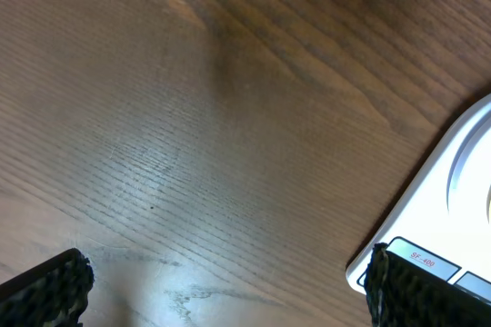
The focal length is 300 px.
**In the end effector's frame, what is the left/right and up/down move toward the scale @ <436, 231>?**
16.3 cm right / 7.6 cm down.

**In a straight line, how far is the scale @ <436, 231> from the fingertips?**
21.3 cm.

